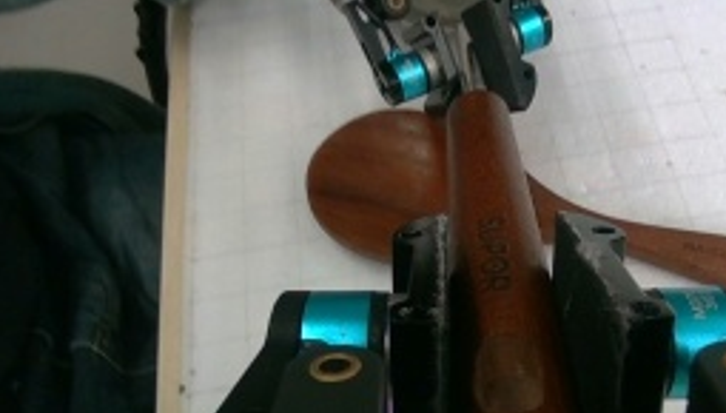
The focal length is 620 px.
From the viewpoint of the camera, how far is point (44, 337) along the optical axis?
1.056 ft

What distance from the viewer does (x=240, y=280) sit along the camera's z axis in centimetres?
27.0

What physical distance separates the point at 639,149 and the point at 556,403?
0.714ft

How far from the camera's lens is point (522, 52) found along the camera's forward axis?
0.714ft

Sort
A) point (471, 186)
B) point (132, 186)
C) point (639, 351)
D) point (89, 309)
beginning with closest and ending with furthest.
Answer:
point (639, 351) < point (471, 186) < point (89, 309) < point (132, 186)

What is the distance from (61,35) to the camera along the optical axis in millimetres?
1368

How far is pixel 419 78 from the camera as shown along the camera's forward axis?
208 mm

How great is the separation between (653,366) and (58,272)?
33.9cm

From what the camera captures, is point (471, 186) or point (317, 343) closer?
point (317, 343)

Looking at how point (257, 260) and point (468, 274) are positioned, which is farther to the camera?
point (257, 260)

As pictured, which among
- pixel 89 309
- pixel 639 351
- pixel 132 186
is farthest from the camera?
pixel 132 186

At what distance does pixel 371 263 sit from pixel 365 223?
0.017 metres

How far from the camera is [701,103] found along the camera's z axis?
0.272m

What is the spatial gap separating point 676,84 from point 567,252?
0.226 metres

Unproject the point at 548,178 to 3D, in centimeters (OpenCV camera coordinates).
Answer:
(8.2, -1.3, 26.8)

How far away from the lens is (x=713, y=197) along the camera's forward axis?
24.9 cm

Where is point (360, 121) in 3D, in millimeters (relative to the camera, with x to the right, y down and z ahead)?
(0, -38, 282)

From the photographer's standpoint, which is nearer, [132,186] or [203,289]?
[203,289]

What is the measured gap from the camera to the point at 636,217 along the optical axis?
0.823 feet

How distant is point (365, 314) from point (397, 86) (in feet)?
0.451

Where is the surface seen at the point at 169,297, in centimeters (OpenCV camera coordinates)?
(-8.1, 3.9, 27.3)

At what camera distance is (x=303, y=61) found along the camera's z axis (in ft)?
1.068

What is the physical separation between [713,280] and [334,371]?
0.681 ft
